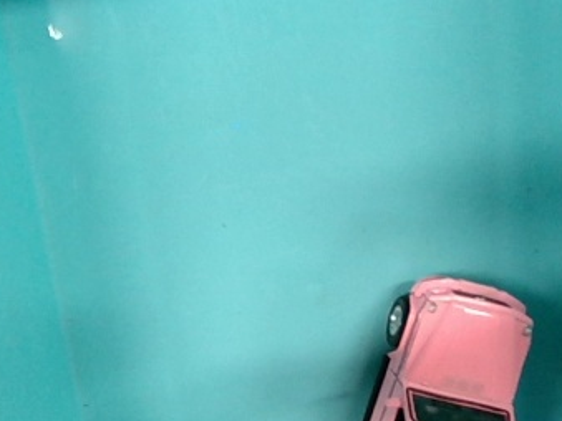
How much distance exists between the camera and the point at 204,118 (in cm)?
26.3

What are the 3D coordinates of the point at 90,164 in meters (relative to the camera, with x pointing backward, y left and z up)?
(-0.262, 0.078, 0.019)

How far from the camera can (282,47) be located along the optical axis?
0.26 m

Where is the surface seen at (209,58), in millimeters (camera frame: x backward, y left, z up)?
(-260, 28, 59)

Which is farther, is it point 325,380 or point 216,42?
point 325,380

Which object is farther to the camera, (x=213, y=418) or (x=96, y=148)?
(x=213, y=418)

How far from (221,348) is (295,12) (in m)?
0.14

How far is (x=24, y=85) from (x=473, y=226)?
19.3cm

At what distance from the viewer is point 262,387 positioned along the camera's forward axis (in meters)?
0.28

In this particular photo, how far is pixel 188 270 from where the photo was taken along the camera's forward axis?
272 millimetres

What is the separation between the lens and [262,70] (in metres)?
0.26

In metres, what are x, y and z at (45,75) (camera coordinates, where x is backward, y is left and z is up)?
(-0.256, 0.094, 0.053)

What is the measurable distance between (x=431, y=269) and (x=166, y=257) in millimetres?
114

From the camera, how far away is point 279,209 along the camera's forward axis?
0.27 meters

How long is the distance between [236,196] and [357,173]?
0.167ft

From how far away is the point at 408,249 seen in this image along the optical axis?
0.28 meters

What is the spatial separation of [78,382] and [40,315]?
4.2 cm

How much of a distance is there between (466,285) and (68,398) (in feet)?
0.58

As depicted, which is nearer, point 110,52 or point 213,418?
point 110,52

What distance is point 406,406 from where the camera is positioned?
0.801 ft

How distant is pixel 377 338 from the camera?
28.3 cm
